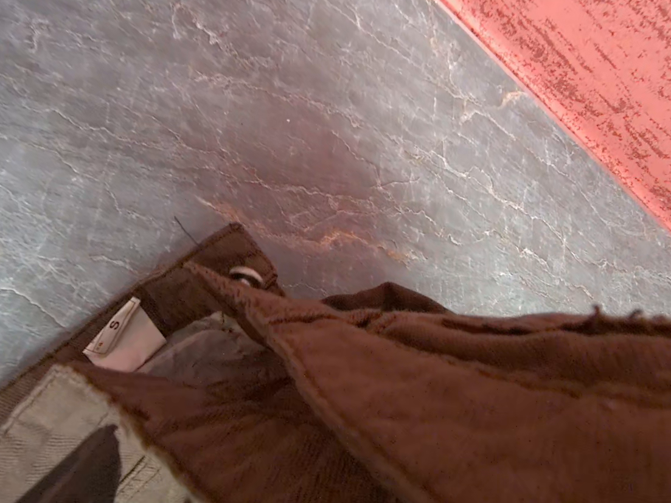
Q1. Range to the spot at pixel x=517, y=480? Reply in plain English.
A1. The distance between the lens and the spot at pixel x=517, y=480 is 0.092 m.

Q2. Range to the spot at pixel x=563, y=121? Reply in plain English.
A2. The distance between the lens and the spot at pixel x=563, y=121 is 0.482 m.

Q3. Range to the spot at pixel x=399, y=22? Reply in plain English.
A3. The distance between the lens and the spot at pixel x=399, y=22 is 0.381 m.

